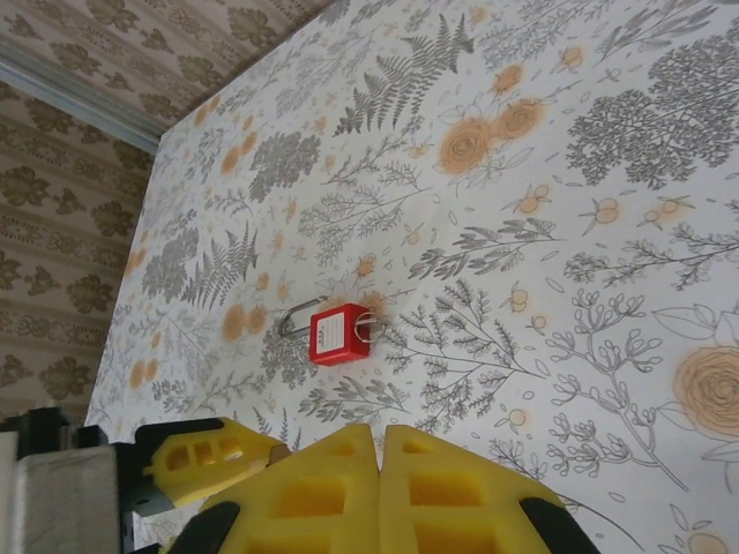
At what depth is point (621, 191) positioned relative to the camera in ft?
0.817

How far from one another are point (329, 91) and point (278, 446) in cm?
38.2

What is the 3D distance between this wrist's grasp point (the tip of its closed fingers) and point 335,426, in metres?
0.255

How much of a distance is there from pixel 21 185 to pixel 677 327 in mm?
880

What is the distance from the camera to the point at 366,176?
0.398 meters

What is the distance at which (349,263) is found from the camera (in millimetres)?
379

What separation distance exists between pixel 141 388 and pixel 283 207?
0.308 meters

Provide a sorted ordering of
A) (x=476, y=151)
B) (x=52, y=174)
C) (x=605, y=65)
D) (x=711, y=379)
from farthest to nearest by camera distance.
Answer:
(x=52, y=174) → (x=476, y=151) → (x=605, y=65) → (x=711, y=379)

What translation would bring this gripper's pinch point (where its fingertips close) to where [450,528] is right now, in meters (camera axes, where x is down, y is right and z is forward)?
(-0.003, 0.009, -0.035)

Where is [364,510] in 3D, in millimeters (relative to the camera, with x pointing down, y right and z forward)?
(32, -1, 62)

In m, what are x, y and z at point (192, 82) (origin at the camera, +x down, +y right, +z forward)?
(-0.323, -0.301, 0.744)

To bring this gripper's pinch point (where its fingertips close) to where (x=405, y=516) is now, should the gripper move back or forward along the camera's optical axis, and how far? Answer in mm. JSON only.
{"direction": "back", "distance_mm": 33}

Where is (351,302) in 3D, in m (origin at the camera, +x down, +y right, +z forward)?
(0.021, -0.017, 0.363)

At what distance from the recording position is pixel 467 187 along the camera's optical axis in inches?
12.66

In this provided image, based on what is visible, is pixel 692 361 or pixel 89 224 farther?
pixel 89 224

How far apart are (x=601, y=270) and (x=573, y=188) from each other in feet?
0.181

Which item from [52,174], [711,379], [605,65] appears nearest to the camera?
[711,379]

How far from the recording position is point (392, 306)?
0.334 metres

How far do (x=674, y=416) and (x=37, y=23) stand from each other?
0.891 metres

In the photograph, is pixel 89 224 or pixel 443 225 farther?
pixel 89 224

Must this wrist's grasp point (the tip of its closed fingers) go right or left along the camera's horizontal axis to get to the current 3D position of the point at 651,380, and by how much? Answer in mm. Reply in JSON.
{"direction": "right", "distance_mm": 132}

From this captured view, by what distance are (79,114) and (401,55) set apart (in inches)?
25.99

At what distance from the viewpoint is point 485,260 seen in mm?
294

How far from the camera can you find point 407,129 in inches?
15.01

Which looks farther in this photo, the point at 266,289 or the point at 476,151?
the point at 266,289

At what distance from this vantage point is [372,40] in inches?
17.96

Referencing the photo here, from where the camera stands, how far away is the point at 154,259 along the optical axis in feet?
2.182
